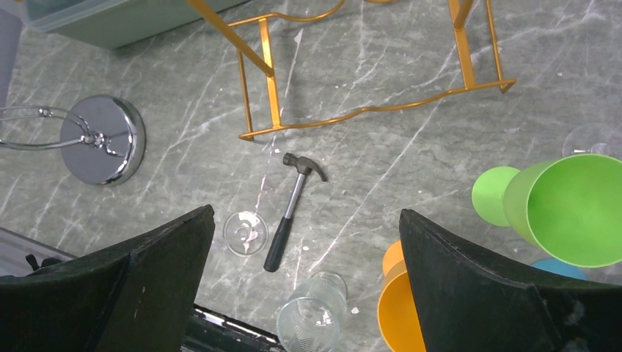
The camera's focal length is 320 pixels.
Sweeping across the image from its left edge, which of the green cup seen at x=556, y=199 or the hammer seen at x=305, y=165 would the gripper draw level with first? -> The hammer
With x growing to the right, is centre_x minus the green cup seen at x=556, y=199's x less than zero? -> Yes
